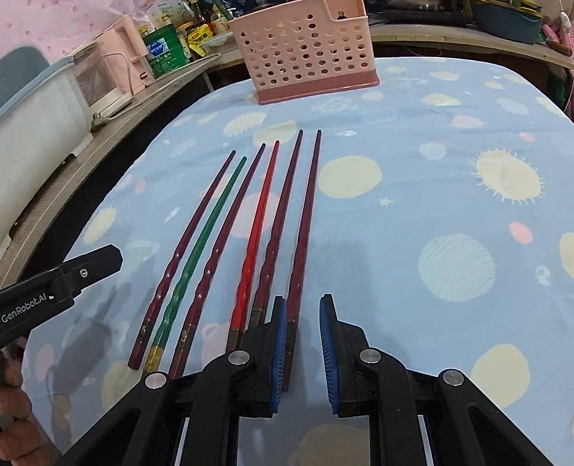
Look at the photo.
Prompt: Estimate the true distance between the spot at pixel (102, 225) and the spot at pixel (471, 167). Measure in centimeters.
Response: 41.5 cm

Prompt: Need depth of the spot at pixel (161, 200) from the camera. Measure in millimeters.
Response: 283 mm

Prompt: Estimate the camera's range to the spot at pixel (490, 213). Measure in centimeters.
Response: 14.9 cm

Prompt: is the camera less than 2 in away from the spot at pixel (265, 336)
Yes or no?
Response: no

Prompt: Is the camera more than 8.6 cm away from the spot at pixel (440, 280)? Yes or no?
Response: yes

